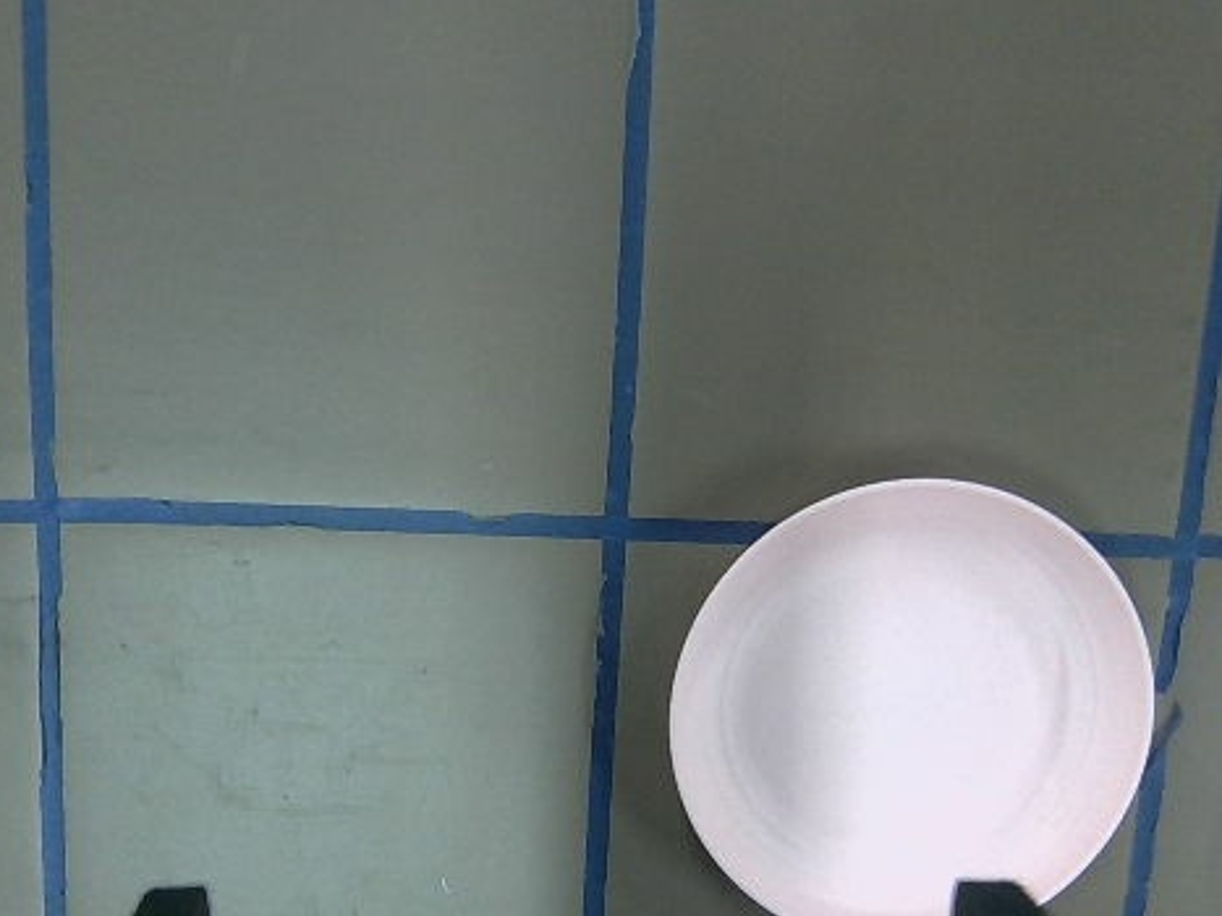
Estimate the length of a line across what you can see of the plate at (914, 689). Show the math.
Actual size ≈ 19.5 cm
Edges: (687, 805), (1137, 613)
Size in pixels = √((1137 − 687)² + (805 − 613)²) = 489 px
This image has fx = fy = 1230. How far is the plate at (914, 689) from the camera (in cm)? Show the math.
Distance from the camera = focal length × actual size / size in pixels = 1230 × 19.5 / 489 = 49.0 cm
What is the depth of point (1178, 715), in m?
0.52
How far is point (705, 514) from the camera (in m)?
0.51
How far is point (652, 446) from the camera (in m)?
0.50
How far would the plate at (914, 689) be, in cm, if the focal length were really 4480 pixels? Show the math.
Distance from the camera = focal length × actual size / size in pixels = 4480 × 19.5 / 489 = 178.7 cm
